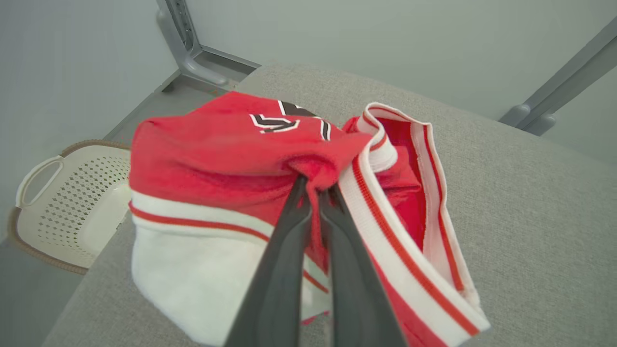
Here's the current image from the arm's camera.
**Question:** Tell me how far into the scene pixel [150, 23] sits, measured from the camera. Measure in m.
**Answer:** approximately 0.549 m

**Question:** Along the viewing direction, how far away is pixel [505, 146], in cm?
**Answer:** approximately 28.8 cm

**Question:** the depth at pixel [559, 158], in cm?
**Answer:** approximately 28.9 cm

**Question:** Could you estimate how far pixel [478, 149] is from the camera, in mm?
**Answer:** approximately 278 mm

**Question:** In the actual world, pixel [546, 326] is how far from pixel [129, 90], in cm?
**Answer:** approximately 81.2 cm

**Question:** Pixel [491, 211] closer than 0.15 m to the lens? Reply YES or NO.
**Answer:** NO

